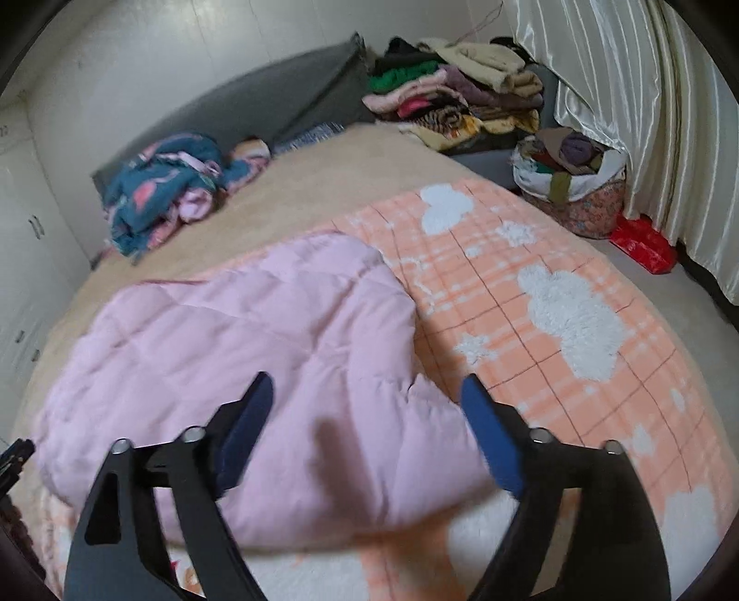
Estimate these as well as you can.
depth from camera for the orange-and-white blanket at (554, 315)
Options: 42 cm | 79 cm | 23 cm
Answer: 23 cm
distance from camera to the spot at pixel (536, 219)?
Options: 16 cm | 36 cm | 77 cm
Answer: 36 cm
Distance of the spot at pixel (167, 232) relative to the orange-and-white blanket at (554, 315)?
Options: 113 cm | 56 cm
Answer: 113 cm
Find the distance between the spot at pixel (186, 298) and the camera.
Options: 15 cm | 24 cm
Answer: 24 cm
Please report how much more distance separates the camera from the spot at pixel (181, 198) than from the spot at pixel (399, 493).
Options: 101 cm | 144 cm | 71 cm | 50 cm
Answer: 71 cm
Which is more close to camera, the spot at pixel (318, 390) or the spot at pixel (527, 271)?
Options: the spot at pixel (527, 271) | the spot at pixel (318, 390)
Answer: the spot at pixel (318, 390)
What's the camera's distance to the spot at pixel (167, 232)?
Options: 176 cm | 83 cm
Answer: 83 cm
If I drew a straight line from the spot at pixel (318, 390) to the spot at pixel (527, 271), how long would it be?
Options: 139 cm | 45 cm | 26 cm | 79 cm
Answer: 26 cm
